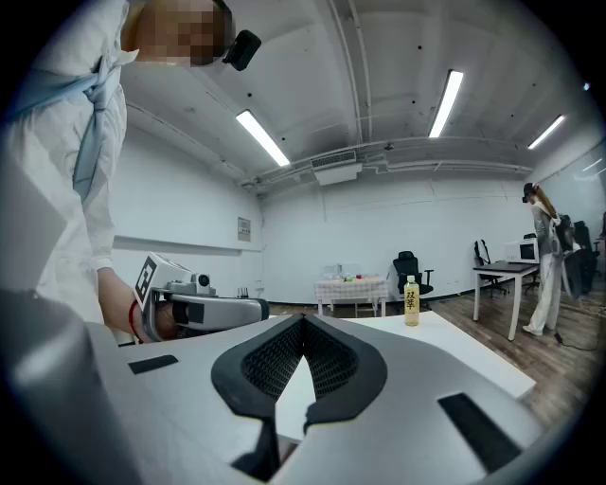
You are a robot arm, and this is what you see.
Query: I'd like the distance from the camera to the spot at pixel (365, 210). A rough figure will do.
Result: 298 cm.
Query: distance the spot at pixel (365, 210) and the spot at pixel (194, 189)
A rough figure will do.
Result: 342 cm.
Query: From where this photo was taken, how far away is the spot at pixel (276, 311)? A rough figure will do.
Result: 304 cm.
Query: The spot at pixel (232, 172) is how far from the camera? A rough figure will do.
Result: 270 cm.
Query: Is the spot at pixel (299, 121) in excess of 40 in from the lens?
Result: Yes.
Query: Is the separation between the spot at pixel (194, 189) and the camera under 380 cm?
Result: Yes.
